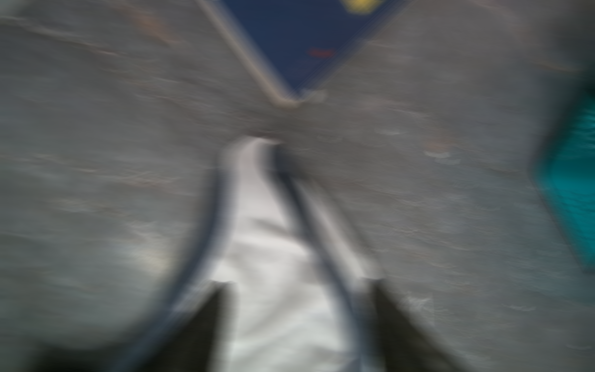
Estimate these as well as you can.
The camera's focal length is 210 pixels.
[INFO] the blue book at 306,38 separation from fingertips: 151 mm
